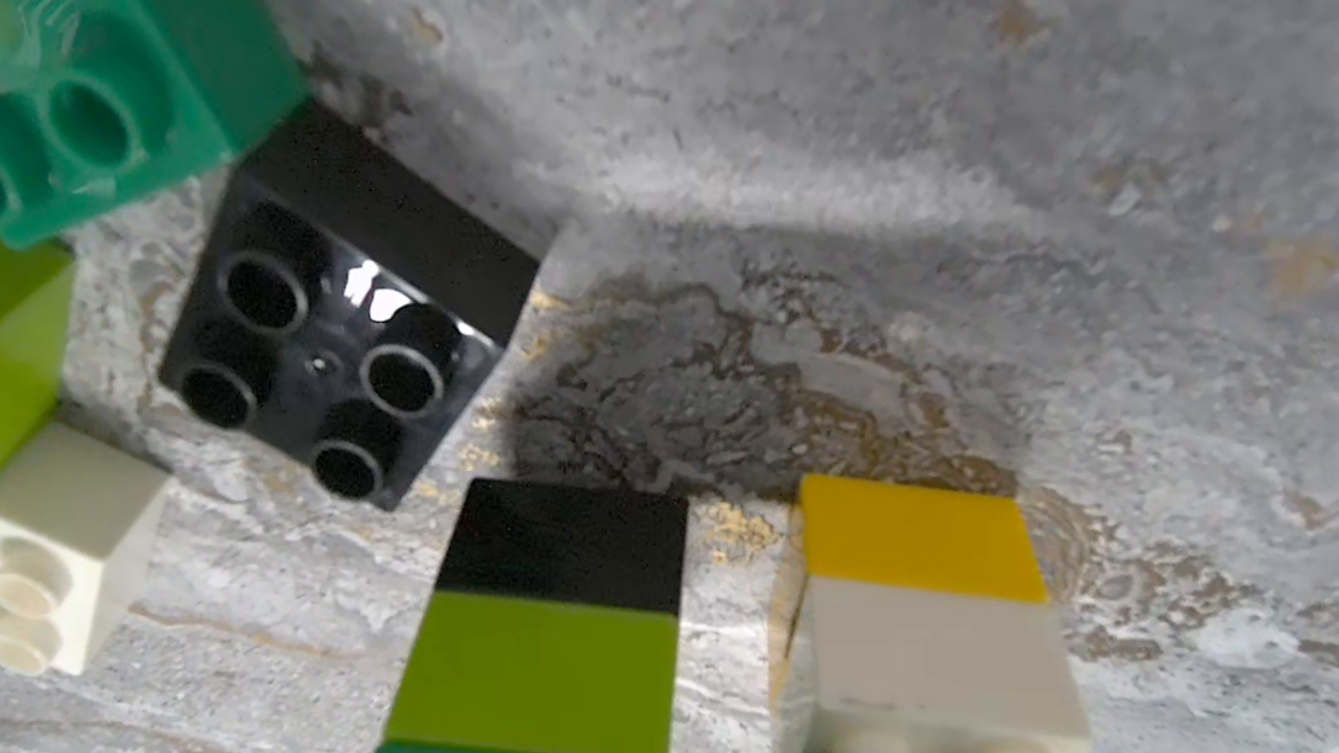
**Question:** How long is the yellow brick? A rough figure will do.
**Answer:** Somewhere around 32 millimeters.

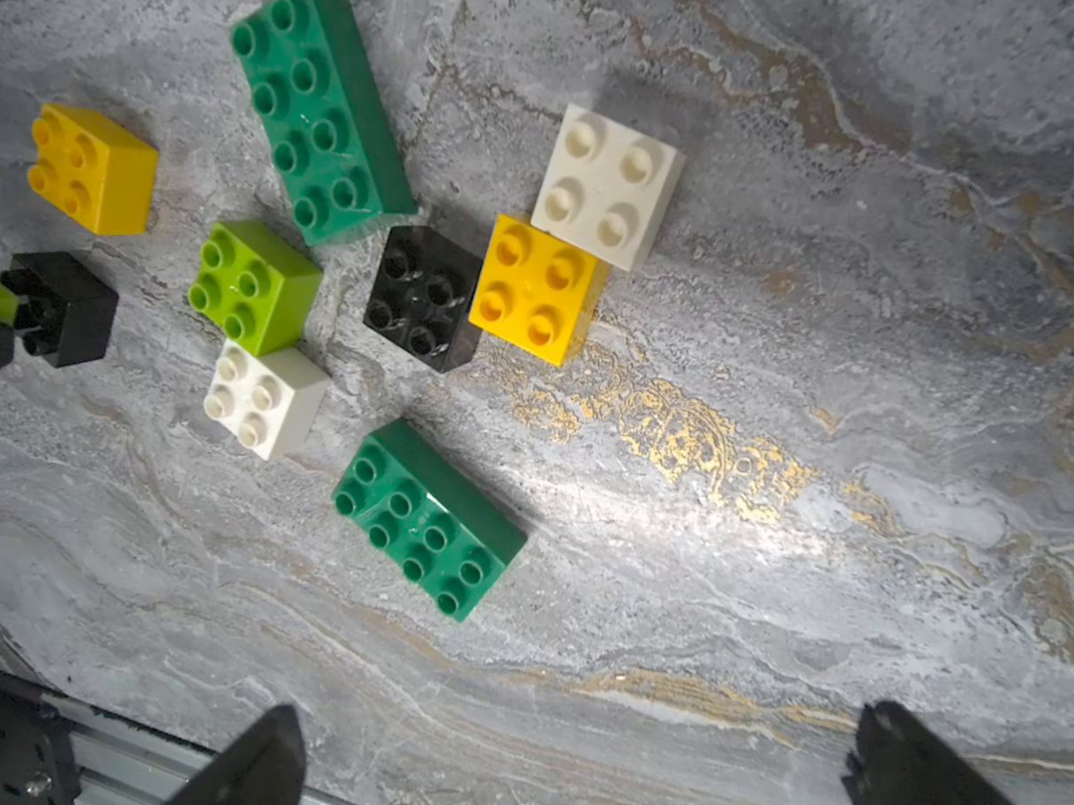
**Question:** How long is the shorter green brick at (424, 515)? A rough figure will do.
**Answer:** Somewhere around 61 millimeters.

